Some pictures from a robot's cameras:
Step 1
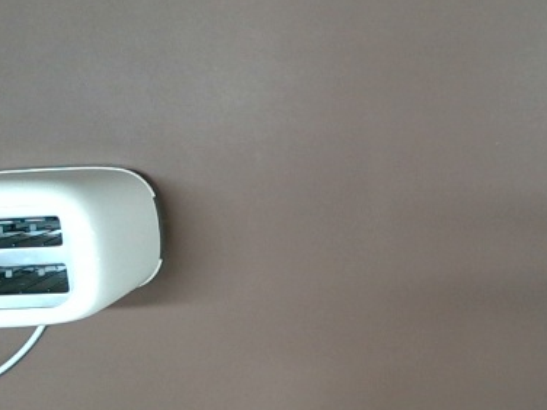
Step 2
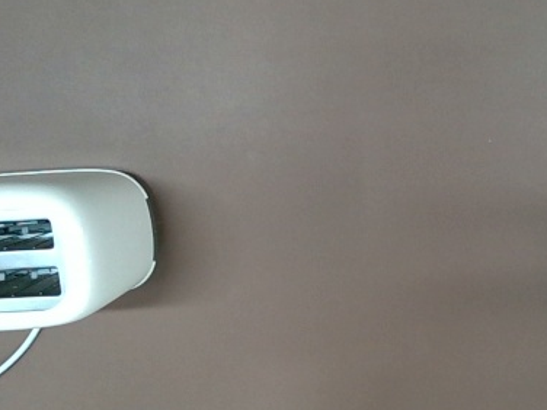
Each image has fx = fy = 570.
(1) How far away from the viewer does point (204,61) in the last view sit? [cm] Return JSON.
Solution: {"value_cm": 62.7}
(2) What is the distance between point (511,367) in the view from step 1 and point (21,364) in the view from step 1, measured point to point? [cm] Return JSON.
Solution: {"value_cm": 58.0}
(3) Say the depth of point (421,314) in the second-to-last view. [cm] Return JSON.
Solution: {"value_cm": 62.5}
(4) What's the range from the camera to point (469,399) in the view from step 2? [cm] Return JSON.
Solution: {"value_cm": 62.8}
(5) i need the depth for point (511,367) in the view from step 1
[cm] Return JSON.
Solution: {"value_cm": 61.6}
